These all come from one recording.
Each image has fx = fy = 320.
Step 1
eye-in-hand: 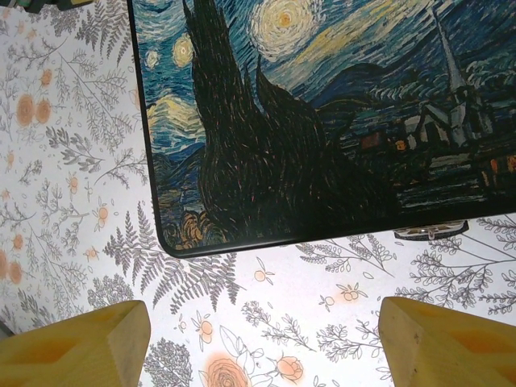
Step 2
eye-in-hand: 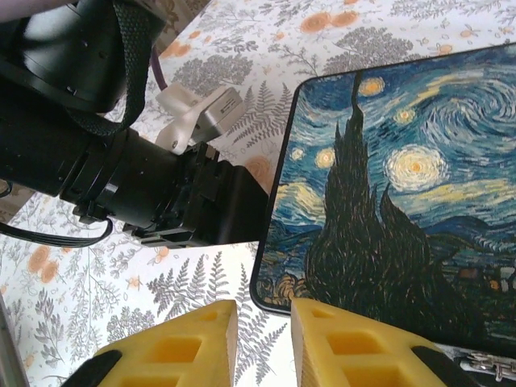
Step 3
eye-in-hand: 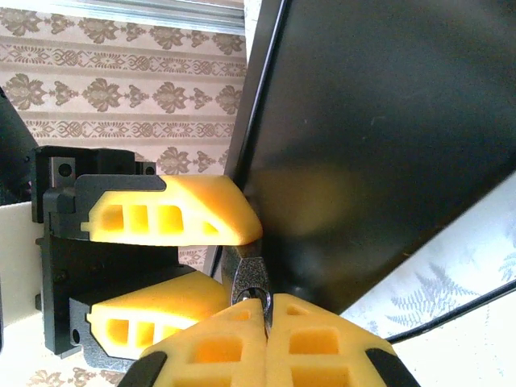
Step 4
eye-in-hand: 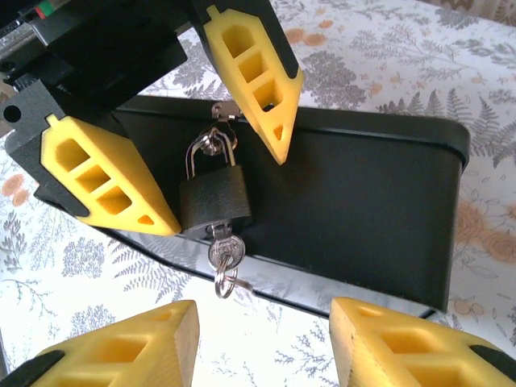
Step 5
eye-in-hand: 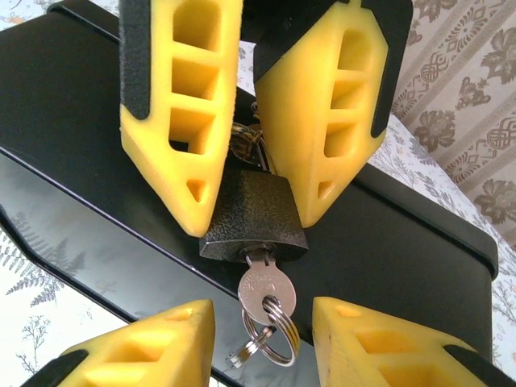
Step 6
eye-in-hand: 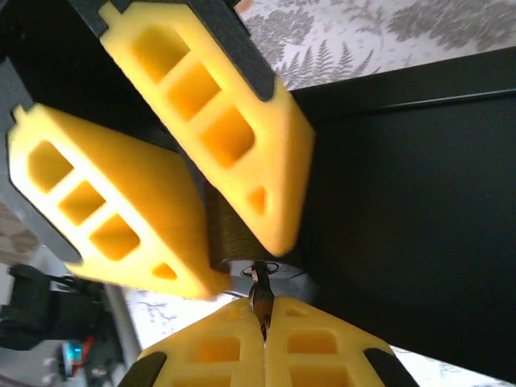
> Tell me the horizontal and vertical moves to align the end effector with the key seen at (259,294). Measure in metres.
left by 0.001, then up by 0.011
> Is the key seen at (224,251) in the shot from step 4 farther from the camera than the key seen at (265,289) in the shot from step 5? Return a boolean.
true
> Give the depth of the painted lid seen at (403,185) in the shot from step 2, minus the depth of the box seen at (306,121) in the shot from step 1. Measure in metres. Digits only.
0.052
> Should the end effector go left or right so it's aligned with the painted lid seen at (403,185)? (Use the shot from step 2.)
right
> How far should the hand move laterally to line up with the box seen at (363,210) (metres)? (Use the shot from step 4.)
right by 0.043
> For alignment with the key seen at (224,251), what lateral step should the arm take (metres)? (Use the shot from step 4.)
left by 0.016
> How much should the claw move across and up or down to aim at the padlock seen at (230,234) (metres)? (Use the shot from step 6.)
left by 0.009, then up by 0.027
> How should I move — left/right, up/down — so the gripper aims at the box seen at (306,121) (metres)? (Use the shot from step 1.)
right by 0.017, then up by 0.045
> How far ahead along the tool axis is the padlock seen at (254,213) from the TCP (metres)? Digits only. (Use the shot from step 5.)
0.010
